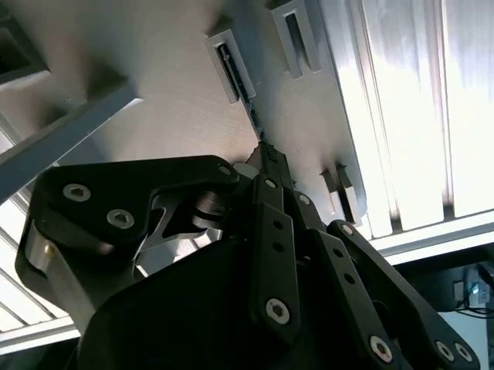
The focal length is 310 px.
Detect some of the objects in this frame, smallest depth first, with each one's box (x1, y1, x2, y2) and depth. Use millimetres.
- gray metal bar: [0, 82, 140, 204]; 102 mm
- gray metal bar: [205, 29, 256, 104]; 147 mm
- gray metal bar: [271, 0, 321, 79]; 151 mm
- gray rectangular slotted block: [0, 5, 49, 89]; 171 mm
- gray metal bar: [371, 211, 494, 257]; 240 mm
- gray metal bar: [11, 188, 31, 214]; 242 mm
- gray metal bar: [0, 275, 52, 325]; 313 mm
- gray metal bar: [0, 317, 80, 355]; 340 mm

